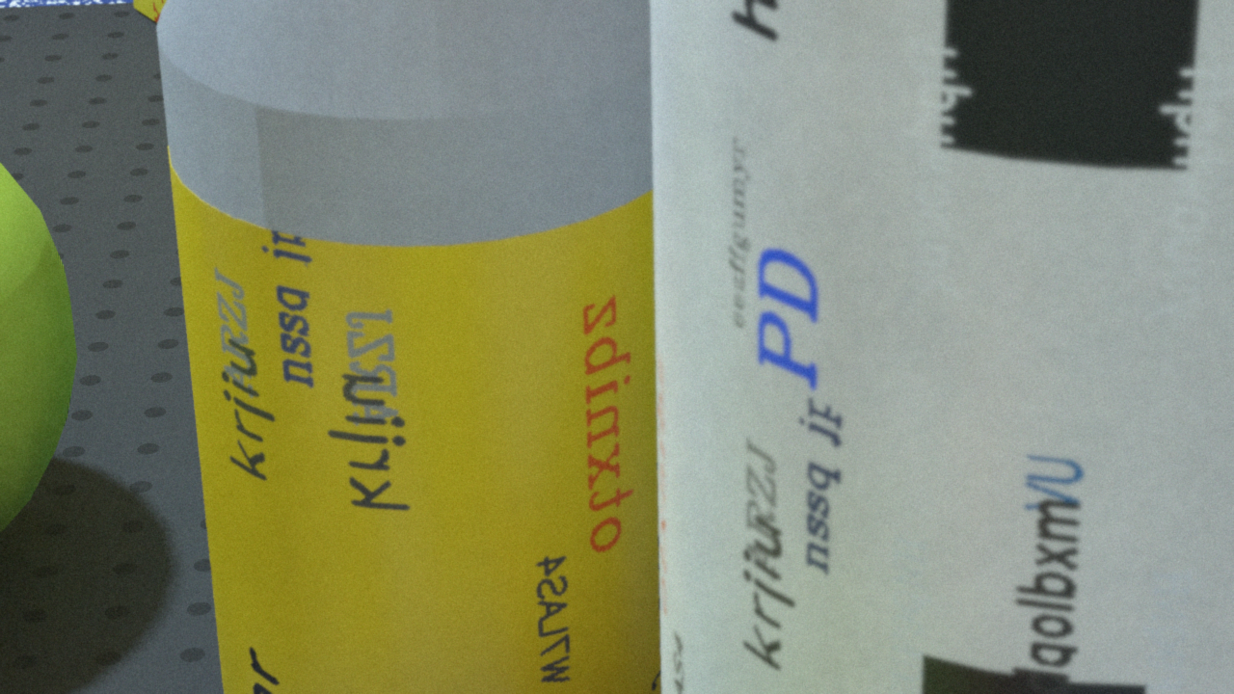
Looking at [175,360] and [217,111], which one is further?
[175,360]

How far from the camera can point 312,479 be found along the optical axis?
34.2 centimetres

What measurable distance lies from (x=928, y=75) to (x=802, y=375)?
0.03 metres

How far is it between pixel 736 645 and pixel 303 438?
8.1 cm

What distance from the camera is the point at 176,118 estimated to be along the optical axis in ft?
1.10

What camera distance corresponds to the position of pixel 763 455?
0.26 meters

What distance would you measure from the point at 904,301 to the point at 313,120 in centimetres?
9.7

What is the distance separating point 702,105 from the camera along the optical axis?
25.6 centimetres

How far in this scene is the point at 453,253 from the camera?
325 millimetres

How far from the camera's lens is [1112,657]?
0.25 meters

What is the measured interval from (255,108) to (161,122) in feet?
0.88

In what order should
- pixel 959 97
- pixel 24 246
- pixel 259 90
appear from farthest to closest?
pixel 24 246
pixel 259 90
pixel 959 97

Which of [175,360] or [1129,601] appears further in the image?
[175,360]

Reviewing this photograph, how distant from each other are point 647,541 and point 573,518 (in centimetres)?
1.4

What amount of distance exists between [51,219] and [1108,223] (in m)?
0.34

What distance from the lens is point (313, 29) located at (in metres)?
0.32

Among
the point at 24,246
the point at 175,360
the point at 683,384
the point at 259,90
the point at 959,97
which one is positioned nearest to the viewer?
the point at 959,97

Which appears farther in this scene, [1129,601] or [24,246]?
[24,246]

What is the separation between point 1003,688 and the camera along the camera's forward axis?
0.26m

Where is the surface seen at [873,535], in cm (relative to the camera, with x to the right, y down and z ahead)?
(2.3, 1.7, 25.7)

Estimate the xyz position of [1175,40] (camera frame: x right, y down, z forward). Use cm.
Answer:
(4.3, -2.4, 22.6)

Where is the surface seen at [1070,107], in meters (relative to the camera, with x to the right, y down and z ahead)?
(0.036, -0.019, 0.230)

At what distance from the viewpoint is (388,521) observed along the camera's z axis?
34.2cm
